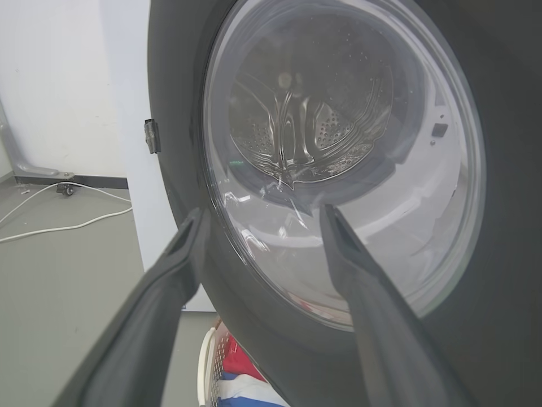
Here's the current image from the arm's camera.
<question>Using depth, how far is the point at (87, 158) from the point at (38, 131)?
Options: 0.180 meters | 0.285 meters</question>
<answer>0.180 meters</answer>
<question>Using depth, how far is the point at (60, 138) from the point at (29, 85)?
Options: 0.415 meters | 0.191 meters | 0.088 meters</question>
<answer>0.191 meters</answer>
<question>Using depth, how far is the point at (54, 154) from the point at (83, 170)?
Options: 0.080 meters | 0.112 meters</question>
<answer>0.112 meters</answer>
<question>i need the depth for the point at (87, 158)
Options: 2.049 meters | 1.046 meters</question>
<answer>1.046 meters</answer>
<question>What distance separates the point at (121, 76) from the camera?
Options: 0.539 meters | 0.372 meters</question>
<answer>0.372 meters</answer>
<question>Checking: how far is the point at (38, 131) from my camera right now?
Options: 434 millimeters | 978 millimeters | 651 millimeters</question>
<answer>978 millimeters</answer>
